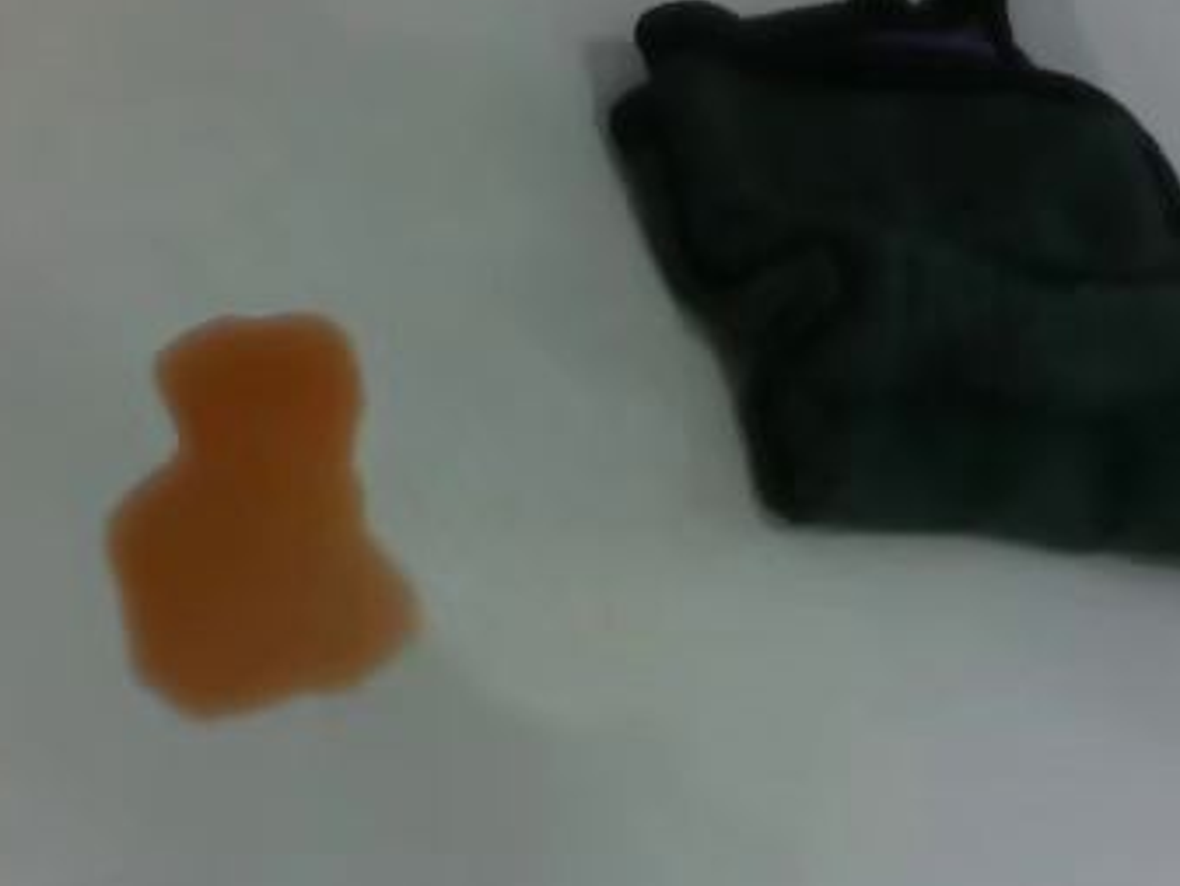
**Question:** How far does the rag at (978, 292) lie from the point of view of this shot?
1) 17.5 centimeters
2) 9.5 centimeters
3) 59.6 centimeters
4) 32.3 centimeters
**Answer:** 4

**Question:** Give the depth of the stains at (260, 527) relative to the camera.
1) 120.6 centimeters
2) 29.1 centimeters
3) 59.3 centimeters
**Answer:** 2

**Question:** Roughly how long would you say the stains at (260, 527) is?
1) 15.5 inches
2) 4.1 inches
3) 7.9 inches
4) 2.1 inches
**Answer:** 4

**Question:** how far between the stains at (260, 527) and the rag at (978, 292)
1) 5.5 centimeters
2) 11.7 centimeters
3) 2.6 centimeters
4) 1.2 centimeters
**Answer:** 2

